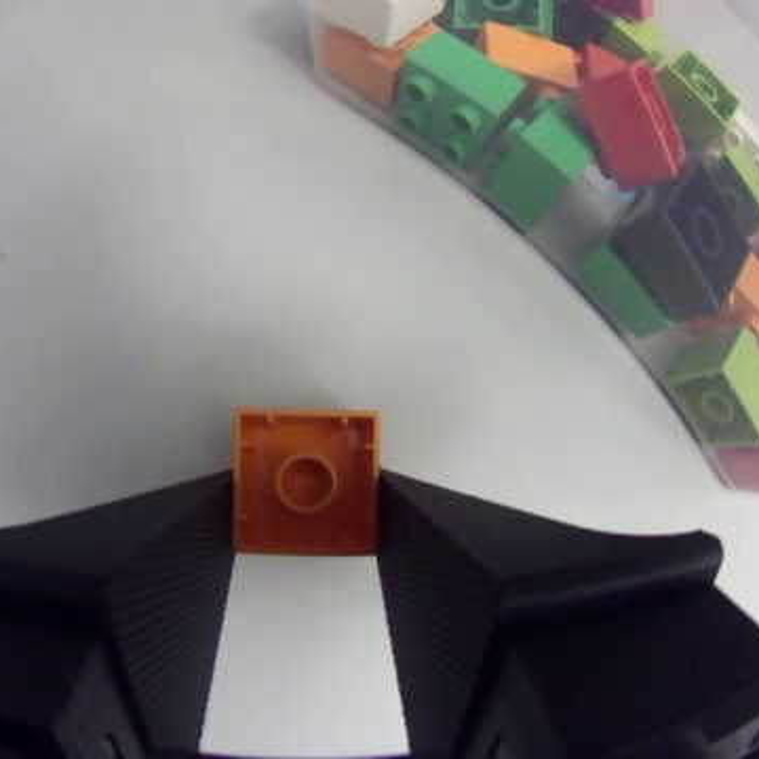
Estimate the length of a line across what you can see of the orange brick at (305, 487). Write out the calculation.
Physical span ≈ 3.1 cm
Endpoints: (305, 412), (305, 553)
Span in the image = 553 − 412 = 141 px
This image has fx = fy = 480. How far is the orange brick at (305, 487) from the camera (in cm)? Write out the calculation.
Distance = focal length × physical span ÷ span in the image = 480 × 3.1 ÷ 141 = 10.6 cm
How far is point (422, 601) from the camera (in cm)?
6.4
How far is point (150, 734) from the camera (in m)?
0.05
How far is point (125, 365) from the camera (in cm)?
12.6
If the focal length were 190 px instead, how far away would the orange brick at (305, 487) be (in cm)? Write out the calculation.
Distance = focal length × physical span ÷ span in the image = 190 × 3.1 ÷ 141 = 4.2 cm
